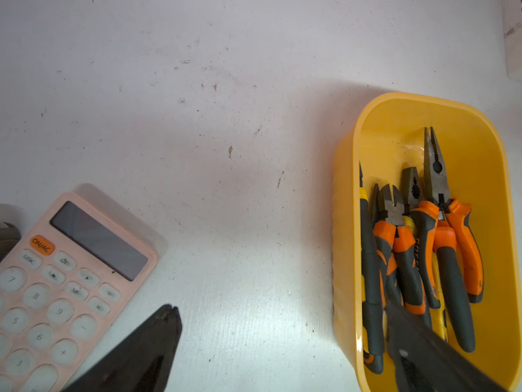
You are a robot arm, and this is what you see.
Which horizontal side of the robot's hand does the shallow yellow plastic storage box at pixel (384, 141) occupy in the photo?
right
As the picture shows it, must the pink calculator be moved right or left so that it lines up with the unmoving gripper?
right
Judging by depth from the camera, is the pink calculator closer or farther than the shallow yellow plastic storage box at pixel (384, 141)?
closer
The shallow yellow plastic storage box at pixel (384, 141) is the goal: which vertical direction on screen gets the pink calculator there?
up
